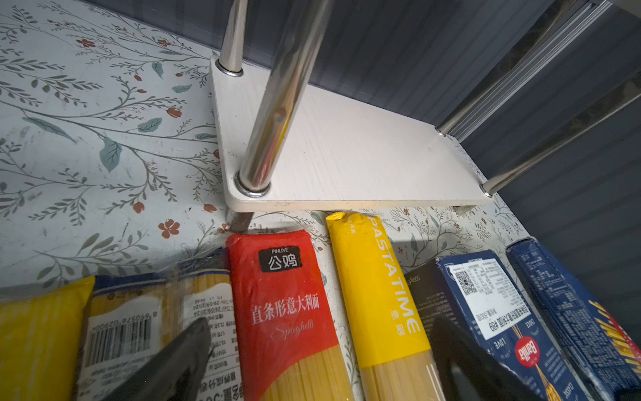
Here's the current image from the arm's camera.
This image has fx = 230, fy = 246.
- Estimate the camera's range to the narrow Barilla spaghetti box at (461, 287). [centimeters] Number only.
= 22.8
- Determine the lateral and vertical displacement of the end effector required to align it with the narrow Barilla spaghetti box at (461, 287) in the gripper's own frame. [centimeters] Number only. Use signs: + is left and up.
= (-14.4, -8.8)
